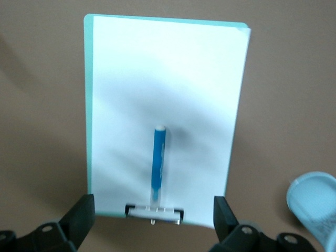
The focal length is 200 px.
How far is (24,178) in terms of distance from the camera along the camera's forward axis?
335 millimetres

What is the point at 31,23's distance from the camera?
0.281 metres

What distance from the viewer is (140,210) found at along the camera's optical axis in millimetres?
330

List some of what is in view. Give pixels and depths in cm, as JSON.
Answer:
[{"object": "clipboard", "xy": [165, 115], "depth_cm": 29.7}]

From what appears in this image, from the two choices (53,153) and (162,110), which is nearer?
(162,110)

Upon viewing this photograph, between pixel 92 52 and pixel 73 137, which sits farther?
pixel 73 137

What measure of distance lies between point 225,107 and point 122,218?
0.810ft

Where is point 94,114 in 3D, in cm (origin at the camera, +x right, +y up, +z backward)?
(-11.2, 1.8, -30.3)

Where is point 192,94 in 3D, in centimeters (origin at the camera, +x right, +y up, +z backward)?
(3.3, 4.6, -28.9)

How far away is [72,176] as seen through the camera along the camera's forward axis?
1.080 feet

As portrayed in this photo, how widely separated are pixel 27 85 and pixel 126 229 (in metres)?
0.279

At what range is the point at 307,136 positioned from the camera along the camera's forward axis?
29.3 cm

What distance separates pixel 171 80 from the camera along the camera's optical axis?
0.286 metres

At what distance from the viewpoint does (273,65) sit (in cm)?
27.5

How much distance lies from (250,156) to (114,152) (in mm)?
205

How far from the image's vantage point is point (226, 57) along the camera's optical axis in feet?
0.902

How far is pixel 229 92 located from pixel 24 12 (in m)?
0.304
